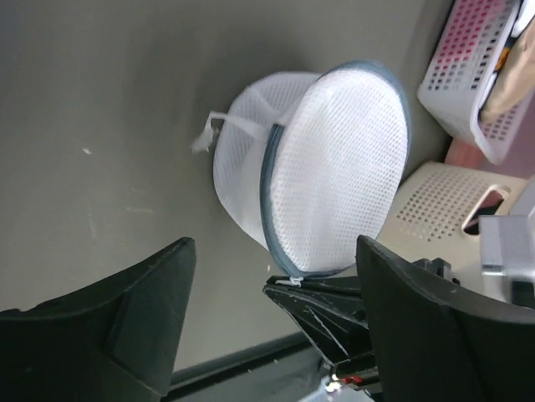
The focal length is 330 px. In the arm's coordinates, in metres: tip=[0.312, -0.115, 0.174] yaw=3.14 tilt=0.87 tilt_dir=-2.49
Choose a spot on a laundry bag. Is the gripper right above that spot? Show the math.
Laundry bag: at (326, 167)
Spot straight below the gripper: (136, 171)
Error right in the image ≈ 0.093 m
Error up in the image ≈ 0.008 m
Image right, in the arm's axes = (cos(yaw), sin(yaw)) = (cos(3.14), sin(3.14)) = (-1.000, 0.002)
Image up, in the arm's axes = (-sin(yaw), cos(yaw)) = (-0.002, -1.000)
Move = error right × image right + error up × image up = 0.093 × (-1.000, 0.002) + 0.008 × (-0.002, -1.000) = (-0.093, -0.008) m
Goal = tip + move = (0.312, -0.115) + (-0.093, -0.008) = (0.219, -0.123) m
Distance to move = √((-0.093)² + (-0.008)²) = 0.093 m
Lined up (within 0.02 m)? 0.093 ≥ 0.02, so no
